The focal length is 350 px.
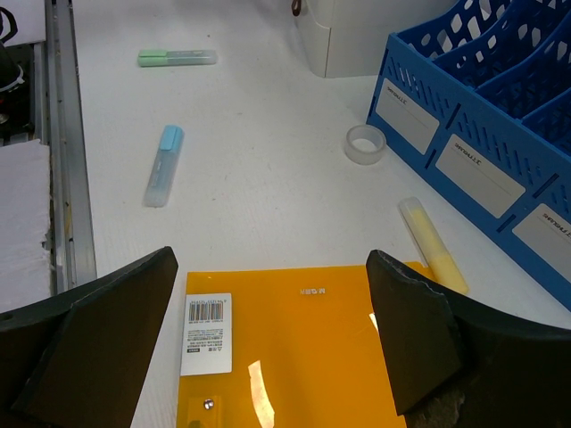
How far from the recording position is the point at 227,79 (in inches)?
20.31

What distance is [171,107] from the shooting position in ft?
1.583

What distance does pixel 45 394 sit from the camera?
70mm

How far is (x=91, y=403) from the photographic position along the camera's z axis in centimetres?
8.7

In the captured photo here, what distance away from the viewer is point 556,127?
0.396 meters

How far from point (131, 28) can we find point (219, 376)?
58.0 cm

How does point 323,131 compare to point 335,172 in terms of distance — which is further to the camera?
point 323,131

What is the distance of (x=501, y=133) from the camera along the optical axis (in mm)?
306

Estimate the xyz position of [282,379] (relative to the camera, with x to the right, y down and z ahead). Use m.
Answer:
(-0.003, 0.136, 0.295)

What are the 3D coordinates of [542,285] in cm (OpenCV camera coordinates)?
(25.7, 6.7, 34.5)

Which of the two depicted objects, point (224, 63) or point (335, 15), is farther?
point (224, 63)

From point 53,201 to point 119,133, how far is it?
0.384 ft

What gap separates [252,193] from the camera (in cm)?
40.5

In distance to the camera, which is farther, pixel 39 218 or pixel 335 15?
pixel 335 15

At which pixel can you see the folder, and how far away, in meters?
[294,358], 0.305 meters

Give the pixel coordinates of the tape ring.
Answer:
(366, 144)

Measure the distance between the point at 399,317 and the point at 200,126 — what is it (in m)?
0.413

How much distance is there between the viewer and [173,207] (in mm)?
394

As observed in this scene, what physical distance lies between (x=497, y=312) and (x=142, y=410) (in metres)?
0.296
